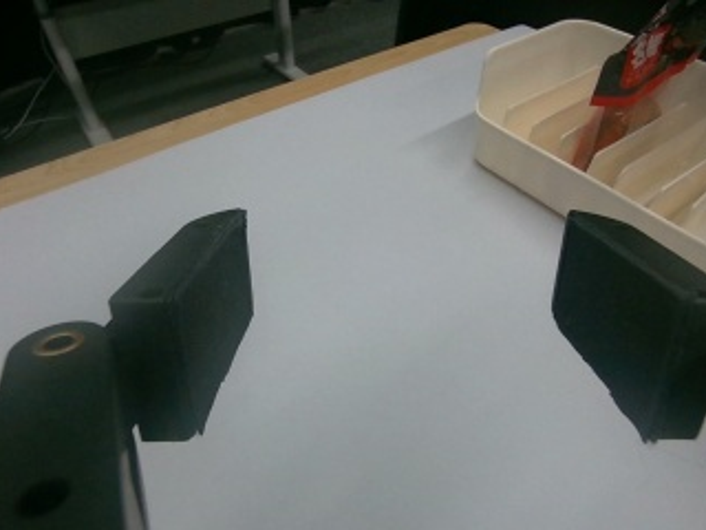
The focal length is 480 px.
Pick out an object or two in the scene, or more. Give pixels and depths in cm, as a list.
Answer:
- cream slotted tray (523,166): 36.9 cm

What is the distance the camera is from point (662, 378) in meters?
0.076

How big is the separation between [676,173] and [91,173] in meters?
0.500

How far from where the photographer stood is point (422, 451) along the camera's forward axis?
24.8 cm

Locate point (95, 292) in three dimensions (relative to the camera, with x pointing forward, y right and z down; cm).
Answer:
(32.4, -17.0, 1.8)

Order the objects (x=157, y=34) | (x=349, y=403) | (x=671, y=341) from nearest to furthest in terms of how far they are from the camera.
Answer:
1. (x=671, y=341)
2. (x=349, y=403)
3. (x=157, y=34)

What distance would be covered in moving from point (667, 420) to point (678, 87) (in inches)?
15.56

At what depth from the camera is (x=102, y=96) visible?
71.86 inches

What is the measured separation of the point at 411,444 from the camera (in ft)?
0.823

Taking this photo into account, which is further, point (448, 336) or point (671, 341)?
point (448, 336)

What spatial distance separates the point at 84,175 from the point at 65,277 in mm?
145

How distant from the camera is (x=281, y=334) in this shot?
0.984 ft

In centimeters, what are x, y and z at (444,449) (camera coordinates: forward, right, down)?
(24.9, 4.8, 9.7)

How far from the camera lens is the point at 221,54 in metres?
2.087

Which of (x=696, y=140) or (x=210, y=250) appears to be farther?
(x=696, y=140)

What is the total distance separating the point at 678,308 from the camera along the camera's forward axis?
7.2 centimetres

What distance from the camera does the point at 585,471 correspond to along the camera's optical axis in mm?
240

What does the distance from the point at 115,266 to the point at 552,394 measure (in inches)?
11.74
